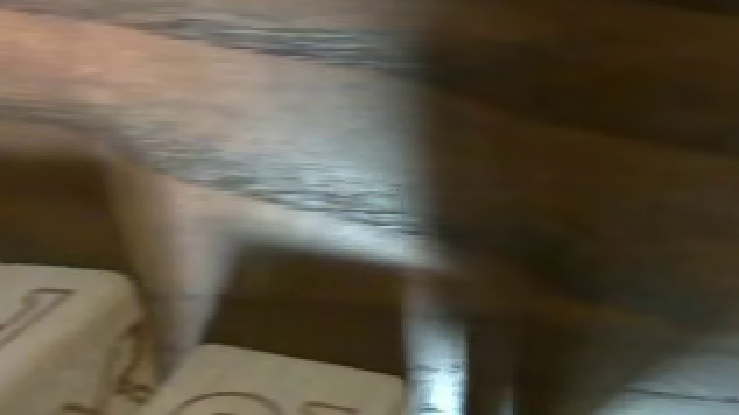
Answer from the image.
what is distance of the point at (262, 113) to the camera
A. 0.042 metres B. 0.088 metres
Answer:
B.
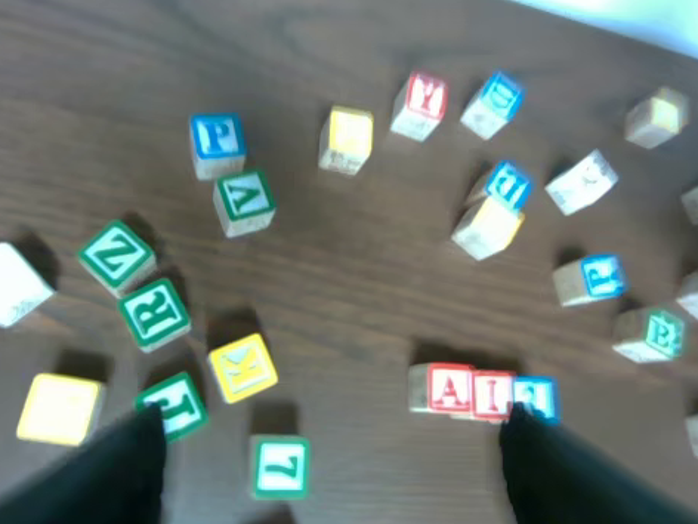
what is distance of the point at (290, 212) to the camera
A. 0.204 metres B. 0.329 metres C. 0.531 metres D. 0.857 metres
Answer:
B.
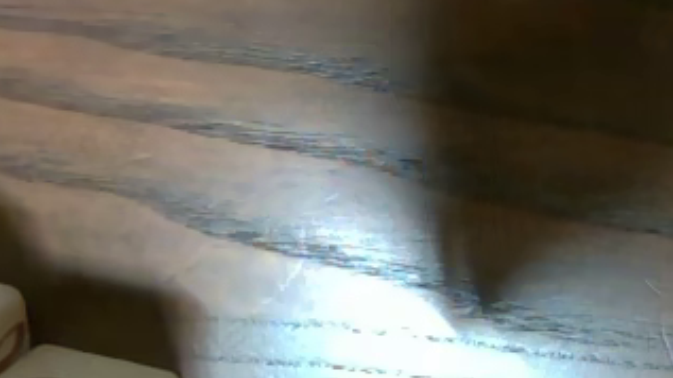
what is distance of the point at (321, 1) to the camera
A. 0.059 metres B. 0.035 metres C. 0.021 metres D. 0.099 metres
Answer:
D.
